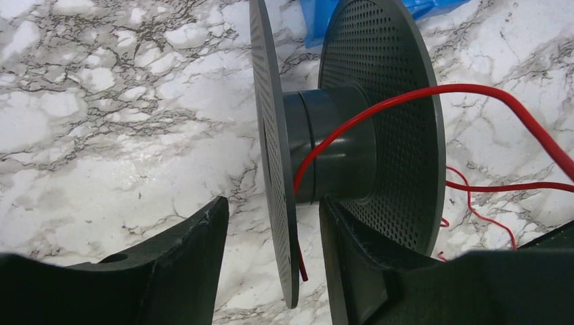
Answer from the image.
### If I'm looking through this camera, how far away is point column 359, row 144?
175mm

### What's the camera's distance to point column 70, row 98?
275mm

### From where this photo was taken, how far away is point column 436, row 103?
116mm

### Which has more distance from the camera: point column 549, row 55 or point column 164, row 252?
point column 549, row 55

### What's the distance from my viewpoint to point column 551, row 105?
345mm

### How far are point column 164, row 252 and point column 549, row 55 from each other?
452mm

